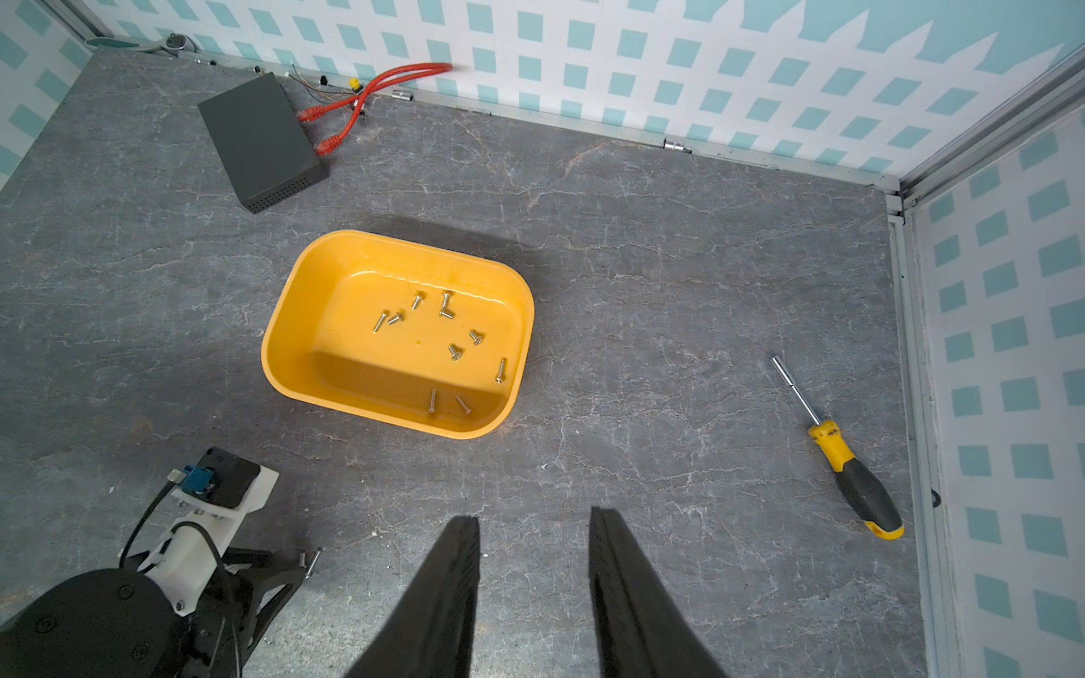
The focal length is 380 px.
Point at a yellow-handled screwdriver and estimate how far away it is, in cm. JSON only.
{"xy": [851, 470], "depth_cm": 37.3}
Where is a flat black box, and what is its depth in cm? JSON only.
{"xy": [258, 141], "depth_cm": 46.7}
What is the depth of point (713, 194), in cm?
49.1
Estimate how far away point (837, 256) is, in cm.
46.9
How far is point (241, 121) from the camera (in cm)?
47.4
